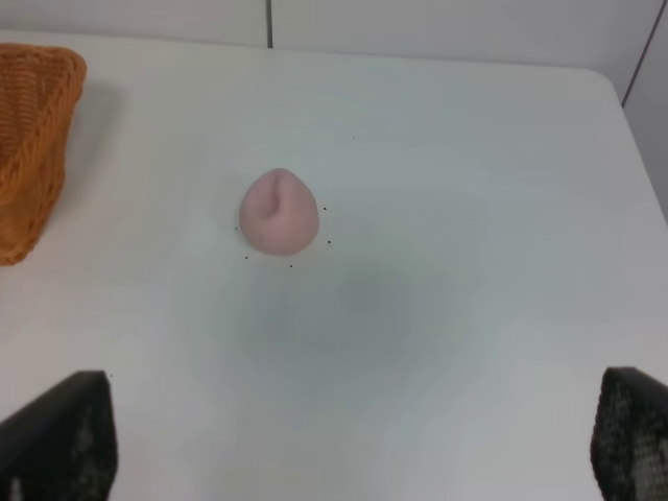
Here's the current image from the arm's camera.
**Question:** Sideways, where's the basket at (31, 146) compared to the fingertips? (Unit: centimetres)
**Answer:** Probably 20.2cm left.

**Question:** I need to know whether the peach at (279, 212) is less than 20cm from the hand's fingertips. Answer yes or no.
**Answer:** No

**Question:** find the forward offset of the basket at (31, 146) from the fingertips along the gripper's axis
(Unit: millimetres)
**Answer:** 344mm ahead.

